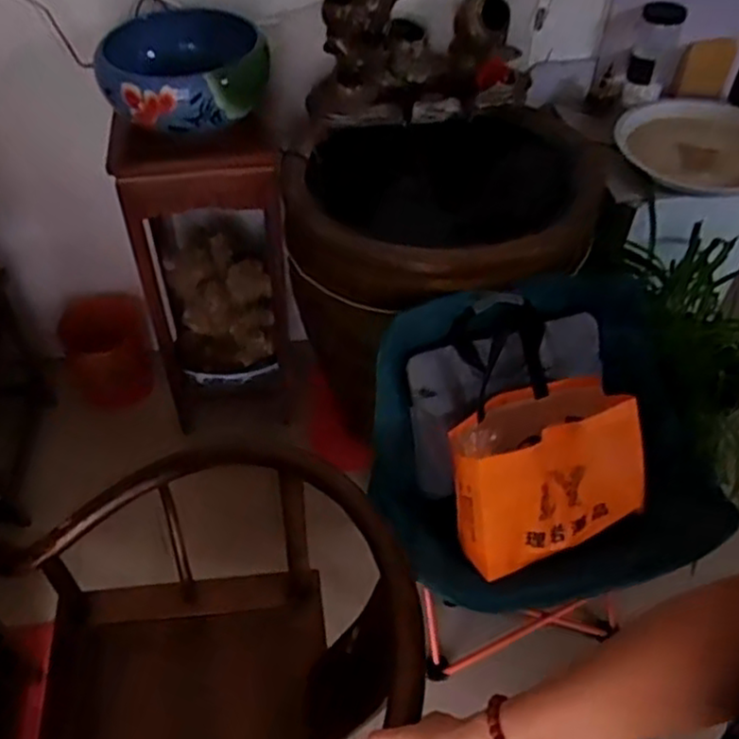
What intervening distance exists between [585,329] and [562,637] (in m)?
0.652

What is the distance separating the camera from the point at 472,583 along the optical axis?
1.260 meters

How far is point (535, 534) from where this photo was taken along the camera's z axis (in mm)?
1268

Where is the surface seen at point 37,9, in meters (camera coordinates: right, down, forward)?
(-0.711, -0.759, 1.590)

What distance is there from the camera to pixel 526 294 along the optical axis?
1372 millimetres

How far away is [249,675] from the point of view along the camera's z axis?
3.683ft

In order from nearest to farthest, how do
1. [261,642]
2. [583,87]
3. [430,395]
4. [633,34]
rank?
[261,642] → [430,395] → [633,34] → [583,87]

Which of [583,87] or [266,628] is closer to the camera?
[266,628]

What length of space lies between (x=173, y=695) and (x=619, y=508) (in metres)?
0.819

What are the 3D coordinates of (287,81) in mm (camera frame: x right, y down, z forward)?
(-203, -688, 1829)

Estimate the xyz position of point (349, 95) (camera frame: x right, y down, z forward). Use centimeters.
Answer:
(-4.8, -57.7, 162.0)

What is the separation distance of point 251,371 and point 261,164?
65.2cm

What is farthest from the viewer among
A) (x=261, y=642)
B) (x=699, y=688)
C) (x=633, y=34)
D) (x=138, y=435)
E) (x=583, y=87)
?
(x=138, y=435)

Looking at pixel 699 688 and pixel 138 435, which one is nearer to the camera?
pixel 699 688

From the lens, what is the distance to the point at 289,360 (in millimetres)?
1985

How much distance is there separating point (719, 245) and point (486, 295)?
0.506 m

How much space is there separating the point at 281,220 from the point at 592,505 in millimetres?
817

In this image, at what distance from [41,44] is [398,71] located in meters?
0.807

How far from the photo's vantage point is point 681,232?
5.313 feet

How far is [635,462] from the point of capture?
50.12 inches

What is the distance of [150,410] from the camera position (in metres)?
1.989

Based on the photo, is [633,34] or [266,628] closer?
[266,628]

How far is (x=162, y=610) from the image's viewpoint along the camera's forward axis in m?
1.151
